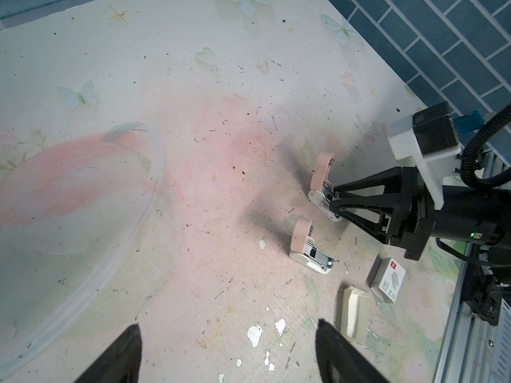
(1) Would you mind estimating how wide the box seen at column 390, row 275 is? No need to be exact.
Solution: My estimate is 39 mm.
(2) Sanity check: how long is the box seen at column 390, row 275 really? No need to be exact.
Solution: I'd put the box seen at column 390, row 275 at 60 mm.
